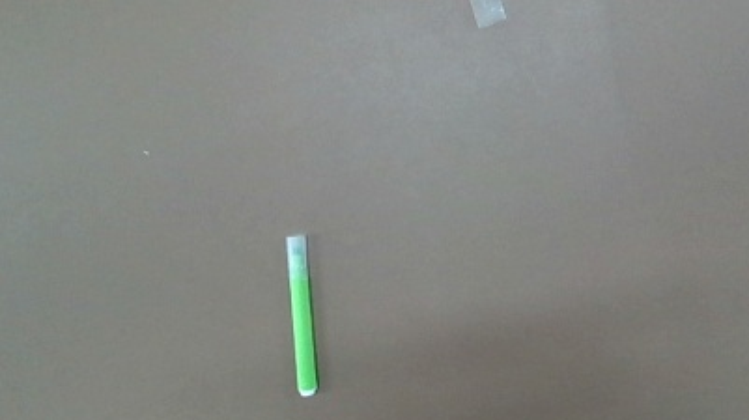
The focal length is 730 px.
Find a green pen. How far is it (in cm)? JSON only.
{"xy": [299, 262], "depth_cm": 59.1}
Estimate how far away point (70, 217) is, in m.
0.595
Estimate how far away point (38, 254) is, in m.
0.596
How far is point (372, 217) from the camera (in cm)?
59.2
